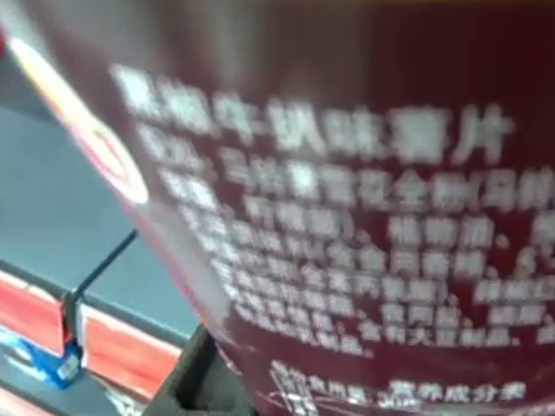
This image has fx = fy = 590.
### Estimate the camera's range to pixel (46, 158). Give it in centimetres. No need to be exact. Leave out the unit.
53

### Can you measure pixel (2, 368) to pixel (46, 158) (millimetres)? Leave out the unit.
486

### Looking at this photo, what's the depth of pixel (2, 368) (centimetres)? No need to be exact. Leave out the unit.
89

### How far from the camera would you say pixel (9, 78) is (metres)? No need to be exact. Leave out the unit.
0.62

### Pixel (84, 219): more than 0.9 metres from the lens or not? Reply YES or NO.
NO

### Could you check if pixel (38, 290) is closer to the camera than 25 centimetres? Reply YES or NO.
NO

